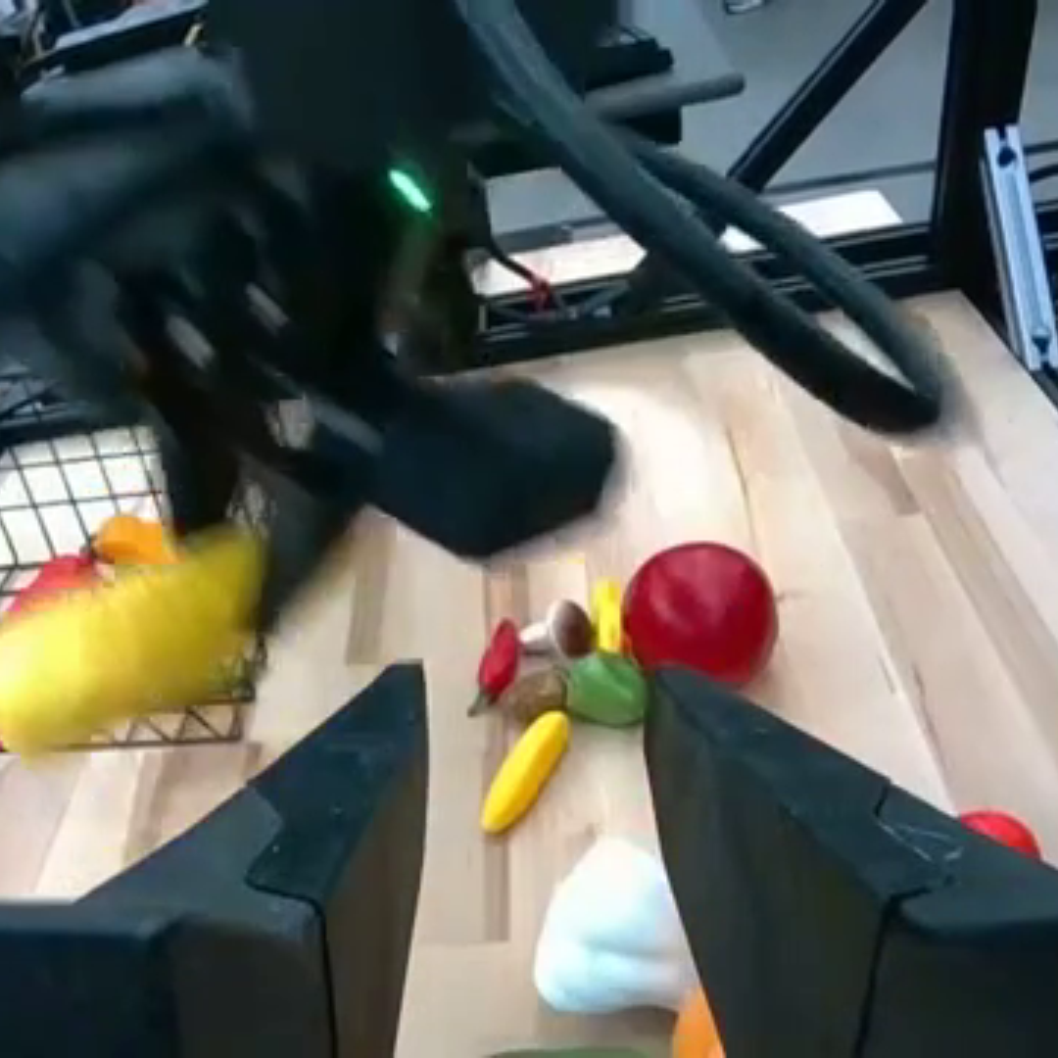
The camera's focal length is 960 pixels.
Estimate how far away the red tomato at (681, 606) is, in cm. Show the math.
True size ≈ 6.6 cm
Edge pixels: (628, 595), (777, 626)
Size in pixels = √((777 − 628)² + (626 − 595)²) = 152 px
Distance = focal length × true size / size in pixels = 960 × 6.6 / 152 = 41.7 cm
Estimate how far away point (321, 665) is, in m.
0.502
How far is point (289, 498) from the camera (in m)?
0.248
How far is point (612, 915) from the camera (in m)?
0.313
